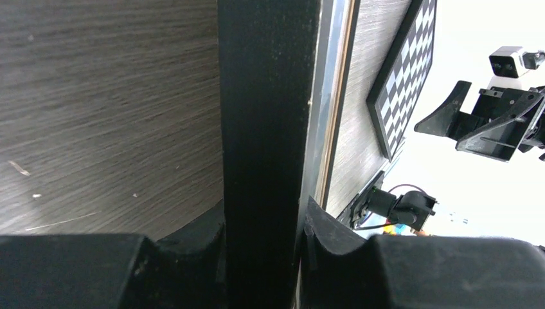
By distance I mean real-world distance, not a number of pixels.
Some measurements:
Compute the norm of the vector from the point at x=262, y=92 to the point at x=30, y=67. Answer: 132 millimeters
Does the camera see the point at x=419, y=114 from a shorter distance than the point at x=300, y=156? (yes/no) Answer: no
What's the 3D distance the point at x=300, y=156 to the point at x=430, y=56? Answer: 833 millimeters
